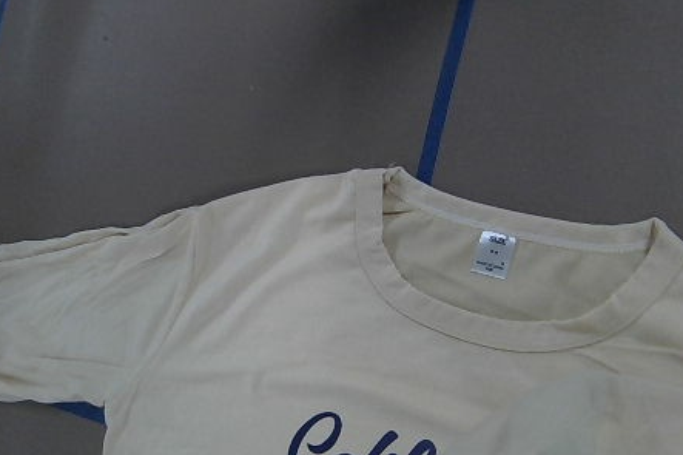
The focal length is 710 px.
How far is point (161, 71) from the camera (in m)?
0.543
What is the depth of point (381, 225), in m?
0.456
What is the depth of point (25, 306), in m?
0.560
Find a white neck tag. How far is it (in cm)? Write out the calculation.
Location: (495, 250)
Endpoints: (489, 274), (499, 232)
Span in the image = √((499 − 489)² + (274 − 232)²) = 43 px
Actual span ≈ 2.6 cm
Distance = focal length × actual span ÷ span in the image = 710 × 2.6 ÷ 43 = 42.9 cm
